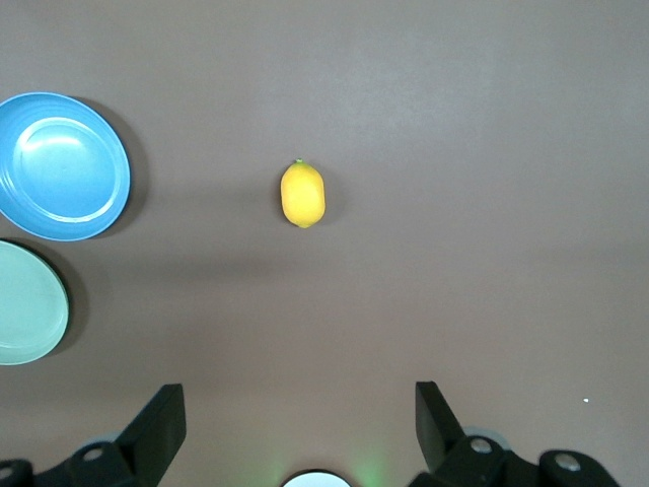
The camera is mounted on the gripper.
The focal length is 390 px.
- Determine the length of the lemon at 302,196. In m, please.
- 0.092 metres
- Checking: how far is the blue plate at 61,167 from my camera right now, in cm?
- 53.9 centimetres
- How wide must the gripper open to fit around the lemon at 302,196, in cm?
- 6.0 centimetres
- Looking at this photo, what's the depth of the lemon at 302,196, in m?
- 0.512 metres
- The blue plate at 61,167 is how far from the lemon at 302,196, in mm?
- 341 millimetres
